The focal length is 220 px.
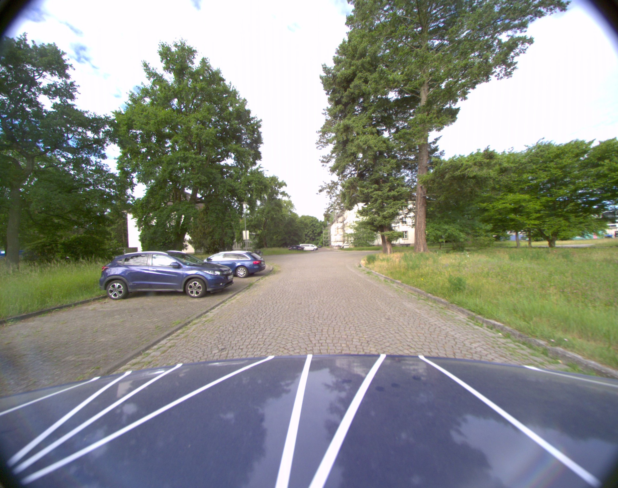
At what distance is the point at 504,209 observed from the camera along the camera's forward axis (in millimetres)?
23531

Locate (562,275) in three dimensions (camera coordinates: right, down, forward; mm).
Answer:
(7963, 929, 6860)

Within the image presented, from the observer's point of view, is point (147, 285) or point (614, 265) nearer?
point (147, 285)

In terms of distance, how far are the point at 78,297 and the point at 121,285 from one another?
5.26 ft

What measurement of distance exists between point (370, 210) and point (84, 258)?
100 feet

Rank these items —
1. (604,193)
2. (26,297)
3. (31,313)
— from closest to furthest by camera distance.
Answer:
(31,313) < (26,297) < (604,193)

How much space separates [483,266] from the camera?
28.6ft

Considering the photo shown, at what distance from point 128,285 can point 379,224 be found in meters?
16.8

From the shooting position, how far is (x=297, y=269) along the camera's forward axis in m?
15.4

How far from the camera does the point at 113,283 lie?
7.26 meters

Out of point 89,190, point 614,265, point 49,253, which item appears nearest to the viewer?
point 614,265

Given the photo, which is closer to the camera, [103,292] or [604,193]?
[103,292]

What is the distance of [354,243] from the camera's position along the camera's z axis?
1985 inches

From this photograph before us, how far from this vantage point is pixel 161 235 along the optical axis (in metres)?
23.5

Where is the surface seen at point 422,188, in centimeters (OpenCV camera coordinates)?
(929, -484, 1801)

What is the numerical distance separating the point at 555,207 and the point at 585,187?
4.53 meters

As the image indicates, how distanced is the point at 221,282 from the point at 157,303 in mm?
2138

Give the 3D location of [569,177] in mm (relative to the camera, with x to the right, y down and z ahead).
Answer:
(24078, -6436, 20198)

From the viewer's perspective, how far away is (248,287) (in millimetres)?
9488

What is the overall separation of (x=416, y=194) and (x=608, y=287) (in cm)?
1776

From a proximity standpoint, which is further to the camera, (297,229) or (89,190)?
(297,229)

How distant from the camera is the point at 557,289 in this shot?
5.49 meters

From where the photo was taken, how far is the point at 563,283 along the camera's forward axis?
5940mm
